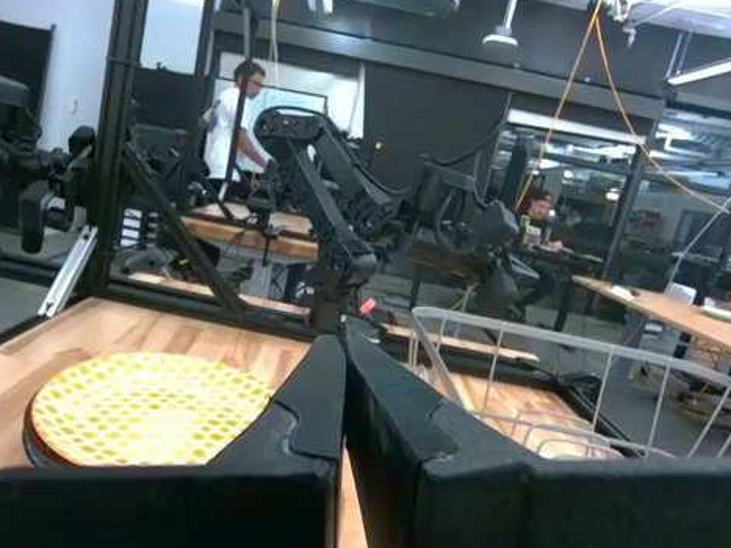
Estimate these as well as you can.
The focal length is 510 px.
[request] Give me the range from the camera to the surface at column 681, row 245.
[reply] approximately 4.02 m
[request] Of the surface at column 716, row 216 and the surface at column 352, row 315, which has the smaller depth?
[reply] the surface at column 352, row 315
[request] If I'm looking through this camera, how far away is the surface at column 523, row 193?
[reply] approximately 4.38 m
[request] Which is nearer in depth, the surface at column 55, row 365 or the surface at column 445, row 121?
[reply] the surface at column 55, row 365
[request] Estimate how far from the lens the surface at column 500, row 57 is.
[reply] approximately 4.27 m
